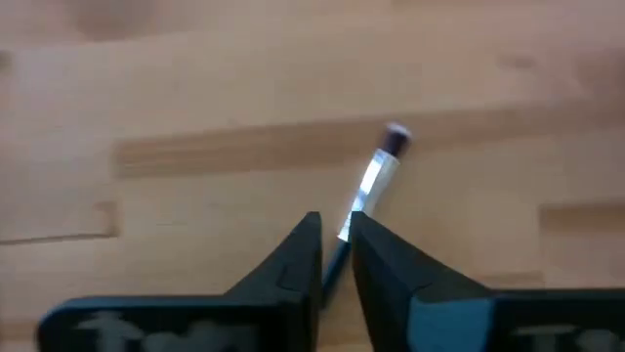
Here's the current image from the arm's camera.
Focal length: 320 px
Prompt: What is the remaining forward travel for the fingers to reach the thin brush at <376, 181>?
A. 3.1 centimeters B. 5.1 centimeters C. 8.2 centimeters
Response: A. 3.1 centimeters

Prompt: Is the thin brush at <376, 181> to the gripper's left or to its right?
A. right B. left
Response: A. right

